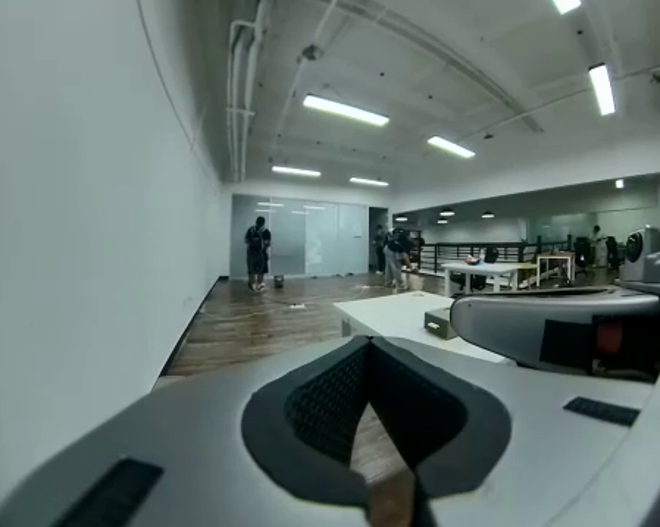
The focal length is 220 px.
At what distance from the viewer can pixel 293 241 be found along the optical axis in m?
6.242

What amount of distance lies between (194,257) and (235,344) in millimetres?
1463

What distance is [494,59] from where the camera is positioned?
5.331 feet

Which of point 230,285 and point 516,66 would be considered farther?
point 230,285

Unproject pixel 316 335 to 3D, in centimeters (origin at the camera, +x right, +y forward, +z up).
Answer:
(-16.2, 259.1, -83.6)

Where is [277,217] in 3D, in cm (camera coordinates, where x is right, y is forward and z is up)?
(-146.2, 600.4, 121.8)

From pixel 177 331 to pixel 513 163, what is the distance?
6258mm

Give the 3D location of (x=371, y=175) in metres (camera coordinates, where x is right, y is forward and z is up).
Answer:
(1.198, 6.231, 2.643)

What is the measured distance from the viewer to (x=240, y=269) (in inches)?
234.35

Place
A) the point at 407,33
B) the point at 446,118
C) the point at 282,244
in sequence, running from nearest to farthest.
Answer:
the point at 407,33 → the point at 446,118 → the point at 282,244

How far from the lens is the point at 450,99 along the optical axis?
277.7 cm

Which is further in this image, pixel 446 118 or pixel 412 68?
pixel 446 118

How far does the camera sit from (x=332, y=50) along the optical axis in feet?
7.053

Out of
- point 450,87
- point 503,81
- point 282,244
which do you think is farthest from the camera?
point 282,244

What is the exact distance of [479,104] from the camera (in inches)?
107.87

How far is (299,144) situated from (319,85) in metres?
2.345

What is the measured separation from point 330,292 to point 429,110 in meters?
4.127

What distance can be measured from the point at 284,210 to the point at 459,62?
5190 mm

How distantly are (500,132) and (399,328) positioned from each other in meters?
5.144

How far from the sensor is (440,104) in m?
3.006

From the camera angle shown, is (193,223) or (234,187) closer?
(193,223)

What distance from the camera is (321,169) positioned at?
5968 millimetres

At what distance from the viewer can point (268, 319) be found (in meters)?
3.112
